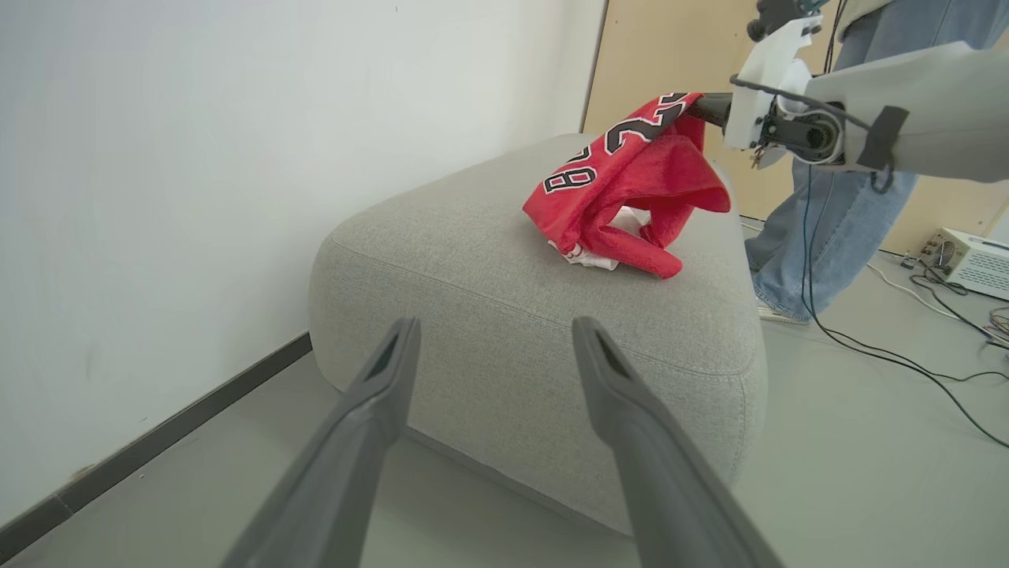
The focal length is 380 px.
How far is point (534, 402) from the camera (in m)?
0.411
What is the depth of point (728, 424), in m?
0.362
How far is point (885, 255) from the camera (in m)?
1.662
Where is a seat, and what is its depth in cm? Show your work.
Location: (473, 260)
Edges: (358, 214), (764, 420)
Apparent span = sqrt((764 - 358)**2 + (420 - 214)**2) = 455 px
True span ~ 54.1 cm
Distance = focal length * true span / apparent span = 380 * 54.1 / 455 = 45.2 cm
